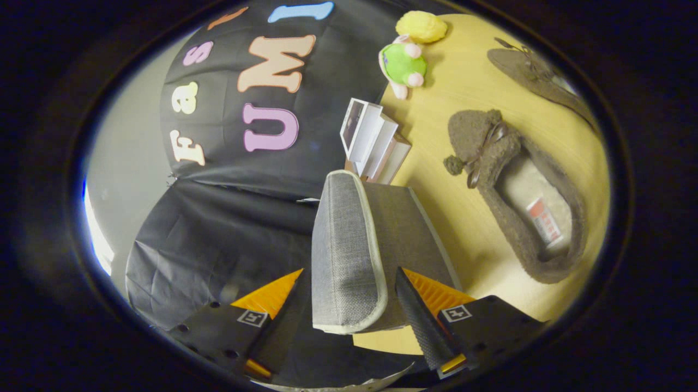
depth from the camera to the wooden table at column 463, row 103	21.9 cm
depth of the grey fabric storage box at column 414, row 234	24.5 cm
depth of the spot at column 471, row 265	19.7 cm
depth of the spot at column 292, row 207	103.8 cm
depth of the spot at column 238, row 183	104.5 cm
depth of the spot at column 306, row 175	106.0 cm
